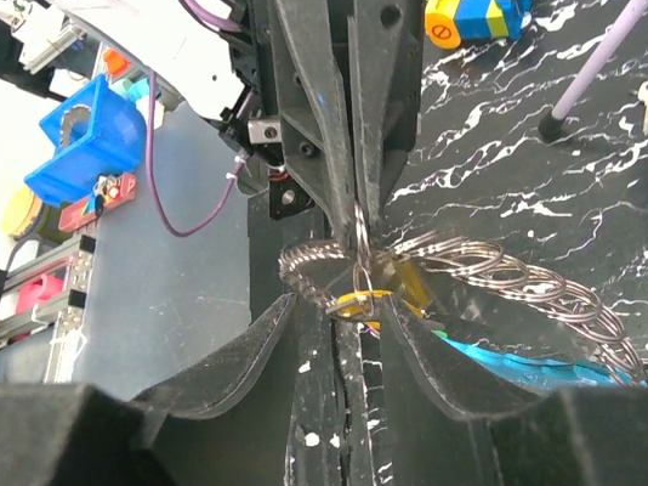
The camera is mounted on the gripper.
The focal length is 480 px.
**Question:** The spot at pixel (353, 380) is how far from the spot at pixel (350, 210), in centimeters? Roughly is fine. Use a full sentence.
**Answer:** As the crow flies, the spot at pixel (350, 210) to the spot at pixel (353, 380) is 38 cm.

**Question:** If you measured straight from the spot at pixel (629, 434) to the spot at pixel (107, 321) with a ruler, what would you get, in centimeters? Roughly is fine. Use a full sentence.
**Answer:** Going straight from the spot at pixel (629, 434) to the spot at pixel (107, 321) covers 86 cm.

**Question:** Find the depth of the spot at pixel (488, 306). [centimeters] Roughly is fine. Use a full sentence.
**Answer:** The spot at pixel (488, 306) sits 44 cm from the camera.

